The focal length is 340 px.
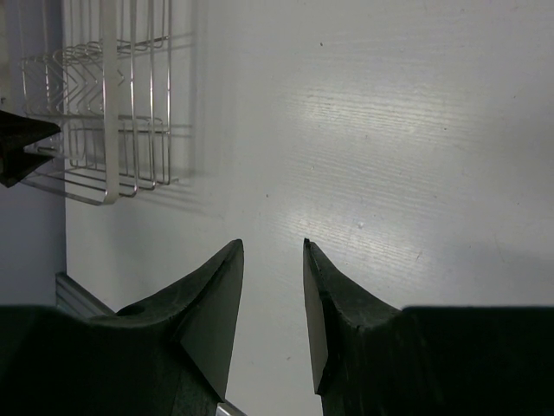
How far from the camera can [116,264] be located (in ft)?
1.89

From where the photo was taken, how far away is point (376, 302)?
82mm

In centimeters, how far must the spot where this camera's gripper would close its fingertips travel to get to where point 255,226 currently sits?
23.2

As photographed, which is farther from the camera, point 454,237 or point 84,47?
point 84,47

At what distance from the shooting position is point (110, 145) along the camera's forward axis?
1.095 ft

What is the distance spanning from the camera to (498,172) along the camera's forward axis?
0.24 metres

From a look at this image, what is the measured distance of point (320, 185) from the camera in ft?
1.07

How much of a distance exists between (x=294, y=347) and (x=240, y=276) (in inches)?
9.96

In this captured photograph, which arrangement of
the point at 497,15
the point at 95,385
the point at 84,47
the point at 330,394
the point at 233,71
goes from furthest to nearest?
the point at 84,47 → the point at 233,71 → the point at 497,15 → the point at 330,394 → the point at 95,385

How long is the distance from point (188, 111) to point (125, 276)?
30.7 cm

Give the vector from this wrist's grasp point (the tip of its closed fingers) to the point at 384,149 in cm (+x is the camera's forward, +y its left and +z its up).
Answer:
(13.6, -9.0, 6.6)

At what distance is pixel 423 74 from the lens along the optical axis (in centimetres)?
26.1

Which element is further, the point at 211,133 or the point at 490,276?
the point at 211,133

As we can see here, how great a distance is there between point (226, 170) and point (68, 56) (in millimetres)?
429

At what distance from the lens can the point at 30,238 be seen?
66.8cm

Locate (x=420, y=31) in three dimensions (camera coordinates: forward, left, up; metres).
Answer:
(0.259, -0.105, 0.134)

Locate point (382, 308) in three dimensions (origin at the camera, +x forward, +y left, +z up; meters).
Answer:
(0.077, -0.022, -0.023)

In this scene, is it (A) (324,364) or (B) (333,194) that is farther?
(B) (333,194)

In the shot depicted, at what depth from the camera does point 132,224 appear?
0.53 m

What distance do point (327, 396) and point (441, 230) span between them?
0.23 meters

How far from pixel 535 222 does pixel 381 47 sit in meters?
0.17

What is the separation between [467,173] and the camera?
25.1cm

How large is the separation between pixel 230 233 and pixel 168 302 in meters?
0.32

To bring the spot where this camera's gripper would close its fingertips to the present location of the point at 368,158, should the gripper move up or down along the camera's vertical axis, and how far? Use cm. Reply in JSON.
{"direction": "up", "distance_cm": 6.0}

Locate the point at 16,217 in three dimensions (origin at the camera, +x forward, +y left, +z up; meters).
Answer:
(0.641, 0.509, -0.023)

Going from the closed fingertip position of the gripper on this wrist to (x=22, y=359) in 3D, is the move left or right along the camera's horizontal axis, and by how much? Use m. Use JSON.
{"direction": "left", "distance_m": 0.020}

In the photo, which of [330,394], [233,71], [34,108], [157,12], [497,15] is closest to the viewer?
[330,394]
